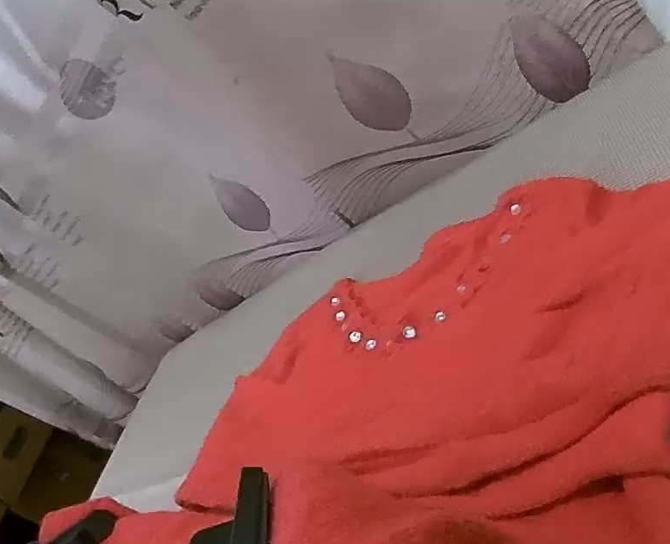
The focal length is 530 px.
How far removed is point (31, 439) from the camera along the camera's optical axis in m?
1.078

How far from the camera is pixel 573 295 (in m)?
0.218

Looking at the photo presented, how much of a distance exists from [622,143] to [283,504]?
314 mm

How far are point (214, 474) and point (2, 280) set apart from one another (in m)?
0.639

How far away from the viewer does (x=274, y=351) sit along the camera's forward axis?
0.479 metres

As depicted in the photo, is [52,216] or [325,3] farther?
[52,216]

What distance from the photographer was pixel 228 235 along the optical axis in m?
0.631

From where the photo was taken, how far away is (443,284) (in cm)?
34.6

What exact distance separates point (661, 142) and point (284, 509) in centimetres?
30.3

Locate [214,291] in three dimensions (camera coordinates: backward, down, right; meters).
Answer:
(-0.700, 0.025, -0.162)

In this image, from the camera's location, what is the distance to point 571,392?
0.627ft

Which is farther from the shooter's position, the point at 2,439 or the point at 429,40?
the point at 2,439

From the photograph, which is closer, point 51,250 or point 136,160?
point 136,160

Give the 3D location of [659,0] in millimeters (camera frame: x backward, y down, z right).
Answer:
(-307, -213, 248)

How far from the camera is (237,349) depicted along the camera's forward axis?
59.3 cm

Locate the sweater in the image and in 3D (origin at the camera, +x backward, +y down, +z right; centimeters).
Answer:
[495, 417], at (-21.5, 6.0, 7.0)

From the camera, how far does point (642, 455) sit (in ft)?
0.505

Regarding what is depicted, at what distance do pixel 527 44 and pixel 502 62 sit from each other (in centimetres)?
2.7
